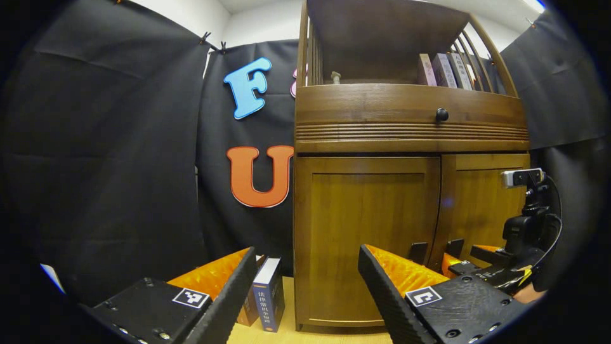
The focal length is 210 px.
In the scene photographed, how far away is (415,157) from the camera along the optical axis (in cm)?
30.8

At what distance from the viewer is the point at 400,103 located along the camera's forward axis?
0.313 metres

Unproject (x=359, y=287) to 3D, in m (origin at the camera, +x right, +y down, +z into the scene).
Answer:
(0.107, 0.271, 0.343)

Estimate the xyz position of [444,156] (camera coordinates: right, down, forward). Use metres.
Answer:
(0.240, -0.027, 0.290)

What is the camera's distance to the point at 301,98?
351 millimetres

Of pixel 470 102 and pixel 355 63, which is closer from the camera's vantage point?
pixel 470 102

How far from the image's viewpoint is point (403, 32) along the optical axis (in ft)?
1.609

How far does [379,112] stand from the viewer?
0.321m

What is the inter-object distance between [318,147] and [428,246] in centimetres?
29.9

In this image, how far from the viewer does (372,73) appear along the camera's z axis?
26.62 inches

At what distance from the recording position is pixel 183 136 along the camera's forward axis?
2.324 ft

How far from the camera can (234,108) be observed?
854mm

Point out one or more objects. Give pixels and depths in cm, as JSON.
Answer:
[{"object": "round knob", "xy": [441, 115], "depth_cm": 28.2}, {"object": "wooden shoe cabinet", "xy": [410, 139], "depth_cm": 30.6}]

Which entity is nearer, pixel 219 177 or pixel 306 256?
pixel 306 256

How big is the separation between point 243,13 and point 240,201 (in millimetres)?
2031

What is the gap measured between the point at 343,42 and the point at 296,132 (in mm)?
554

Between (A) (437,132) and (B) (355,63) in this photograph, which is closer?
(A) (437,132)

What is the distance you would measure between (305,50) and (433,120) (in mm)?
321
